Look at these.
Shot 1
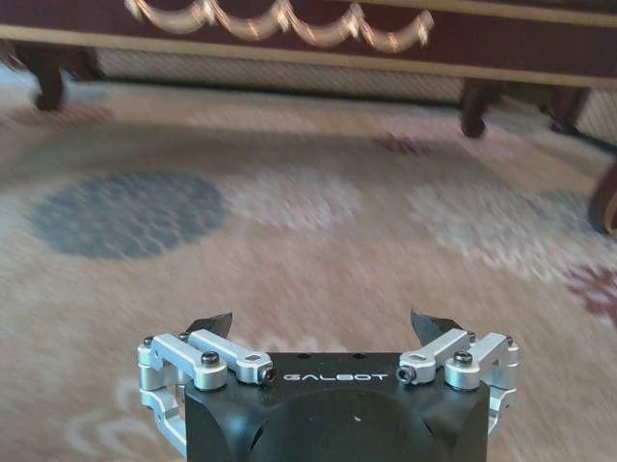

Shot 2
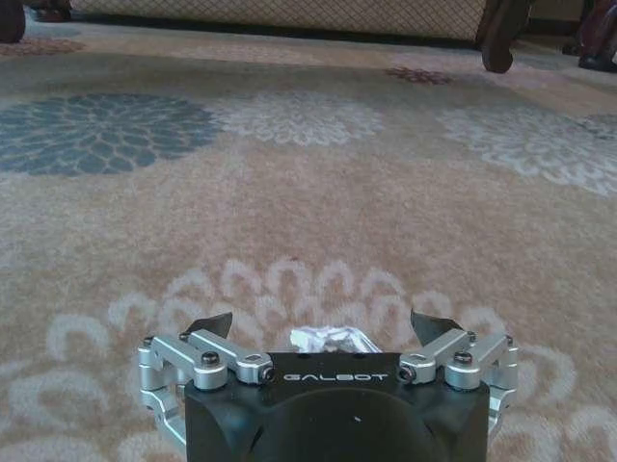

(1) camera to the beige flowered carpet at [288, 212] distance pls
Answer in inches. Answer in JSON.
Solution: {"answer_in": 16.7}
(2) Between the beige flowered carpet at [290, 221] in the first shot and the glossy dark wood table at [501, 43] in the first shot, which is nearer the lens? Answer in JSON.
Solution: {"answer": "glossy dark wood table"}
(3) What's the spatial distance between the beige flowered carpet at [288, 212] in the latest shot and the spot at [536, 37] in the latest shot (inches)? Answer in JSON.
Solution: {"answer_in": 100.9}
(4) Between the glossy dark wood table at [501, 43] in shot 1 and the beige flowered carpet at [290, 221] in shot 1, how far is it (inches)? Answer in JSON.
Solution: {"answer_in": 18.7}
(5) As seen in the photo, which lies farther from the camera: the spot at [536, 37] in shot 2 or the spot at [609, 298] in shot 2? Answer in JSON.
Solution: {"answer": "spot at [536, 37] in shot 2"}
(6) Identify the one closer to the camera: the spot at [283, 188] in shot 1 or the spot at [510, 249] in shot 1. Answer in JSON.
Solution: {"answer": "spot at [510, 249] in shot 1"}
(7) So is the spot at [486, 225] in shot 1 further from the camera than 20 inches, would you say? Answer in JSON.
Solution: {"answer": true}
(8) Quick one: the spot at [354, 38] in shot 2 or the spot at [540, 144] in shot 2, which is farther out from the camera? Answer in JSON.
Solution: {"answer": "spot at [354, 38] in shot 2"}
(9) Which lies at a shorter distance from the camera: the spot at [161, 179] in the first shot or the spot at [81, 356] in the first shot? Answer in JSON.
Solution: {"answer": "spot at [81, 356] in the first shot"}
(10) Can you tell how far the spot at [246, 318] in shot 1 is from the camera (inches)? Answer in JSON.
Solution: {"answer_in": 20.8}
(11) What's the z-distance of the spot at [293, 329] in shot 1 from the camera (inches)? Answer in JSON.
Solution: {"answer_in": 20.4}
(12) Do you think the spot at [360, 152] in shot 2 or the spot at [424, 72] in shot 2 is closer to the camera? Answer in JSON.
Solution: {"answer": "spot at [360, 152] in shot 2"}
